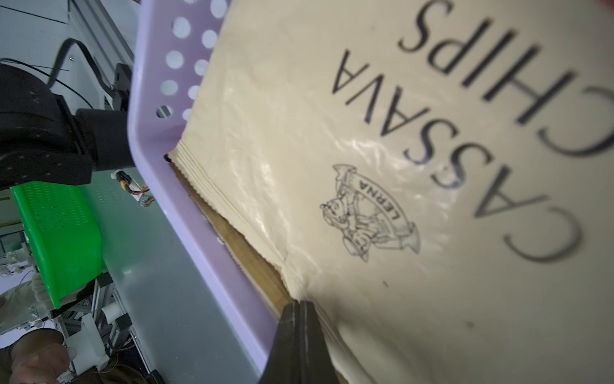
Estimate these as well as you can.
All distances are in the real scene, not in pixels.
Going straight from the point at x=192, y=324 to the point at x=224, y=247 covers 28.9 cm.
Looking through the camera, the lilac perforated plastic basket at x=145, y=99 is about 11.5 cm away.
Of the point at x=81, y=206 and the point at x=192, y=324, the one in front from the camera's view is the point at x=192, y=324.
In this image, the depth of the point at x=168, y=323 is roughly 37.7 cm.
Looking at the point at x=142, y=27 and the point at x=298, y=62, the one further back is the point at x=142, y=27.
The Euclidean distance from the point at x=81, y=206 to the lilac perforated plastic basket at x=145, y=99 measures 56.7 cm.
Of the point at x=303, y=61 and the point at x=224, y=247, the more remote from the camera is the point at x=224, y=247.
